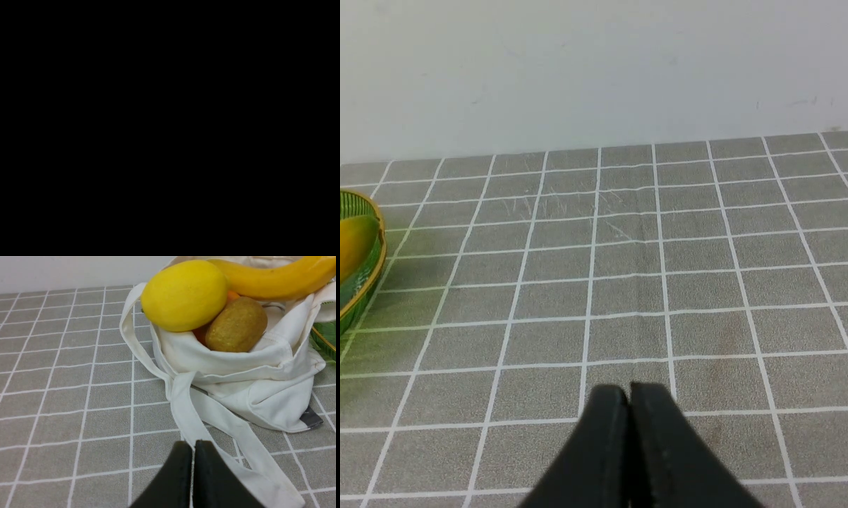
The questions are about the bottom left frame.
<question>Could you figure out which of the bag @ column 268, row 396 and the spot at pixel column 251, row 286 is farther away? Answer in JSON.</question>
<answer>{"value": "spot at pixel column 251, row 286"}</answer>
<question>How far is the spot at pixel column 214, row 462 from me, looking through this camera in inches? Answer in JSON.</question>
<answer>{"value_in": 3.8}</answer>
<question>How far apart are the bag @ column 268, row 396 and the spot at pixel column 214, row 462 in real space, point to point in inches? Answer in JSON.</question>
<answer>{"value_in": 7.6}</answer>
<question>Between the spot at pixel column 234, row 359 and the spot at pixel column 150, row 376, which is nearer the lens? Answer in JSON.</question>
<answer>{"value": "spot at pixel column 234, row 359"}</answer>
<question>If you measured straight from the spot at pixel column 113, row 469 to the spot at pixel column 113, row 418 with a ruler, what would you get in inches? Answer in JSON.</question>
<answer>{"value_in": 2.3}</answer>
